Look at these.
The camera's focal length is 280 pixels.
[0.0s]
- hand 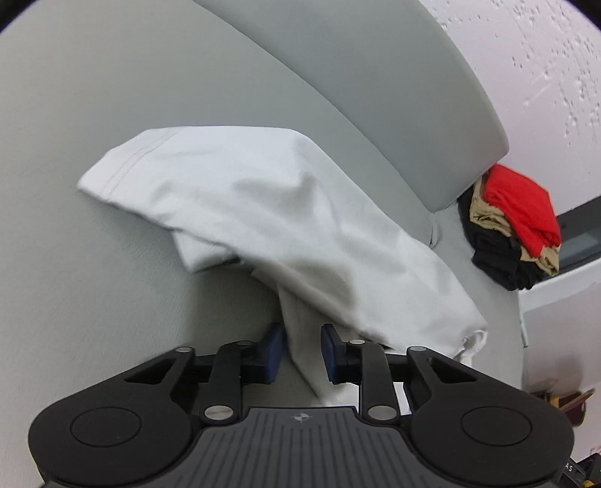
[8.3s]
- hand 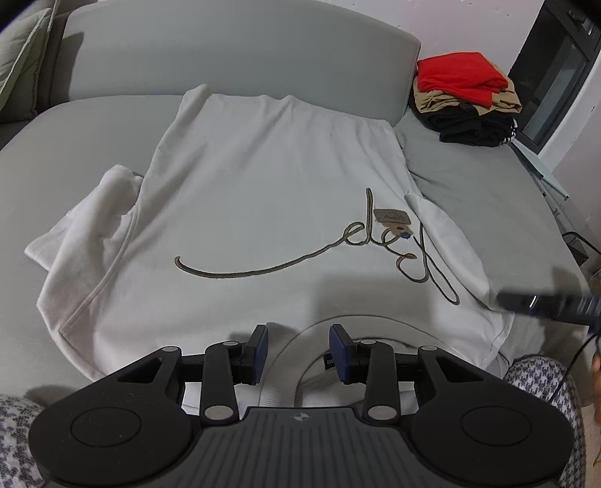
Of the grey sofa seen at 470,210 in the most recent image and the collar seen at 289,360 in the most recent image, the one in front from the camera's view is the collar.
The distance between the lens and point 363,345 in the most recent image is 10.2 centimeters.
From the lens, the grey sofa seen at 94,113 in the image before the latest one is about 10.2 centimeters away.
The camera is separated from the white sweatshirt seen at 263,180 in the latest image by 29.9 centimeters.
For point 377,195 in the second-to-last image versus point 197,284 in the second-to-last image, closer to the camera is point 197,284 in the second-to-last image.
